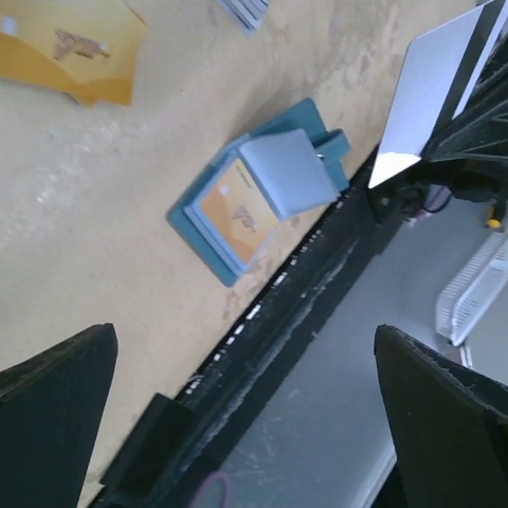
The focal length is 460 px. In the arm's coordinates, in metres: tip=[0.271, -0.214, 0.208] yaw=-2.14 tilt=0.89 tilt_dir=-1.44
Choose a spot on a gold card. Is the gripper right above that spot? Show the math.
Gold card: at (236, 209)
Where the gripper would land: (33, 223)
Gap right in the image ~ 0.160 m
Gap up in the image ~ -0.012 m (as if seen from straight overhead; perspective puts the point's pixel above the landing spot)
Image right, in the arm's axes = (cos(yaw), sin(yaw)) = (cos(-2.14), sin(-2.14)) = (-0.539, -0.842)
Image up, in the arm's axes = (-sin(yaw), cos(yaw)) = (0.842, -0.539)
Move = gap right * image right + gap up * image up = 0.160 * (-0.539, -0.842) + (-0.012) * (0.842, -0.539) = (-0.096, -0.128) m
Goal = tip + move = (0.271, -0.214) + (-0.096, -0.128) = (0.175, -0.342) m
Length of the move = sqrt((-0.096)**2 + (-0.128)**2) = 0.160 m
Lined up (within 0.02 m)? 0.160 >= 0.02, so no
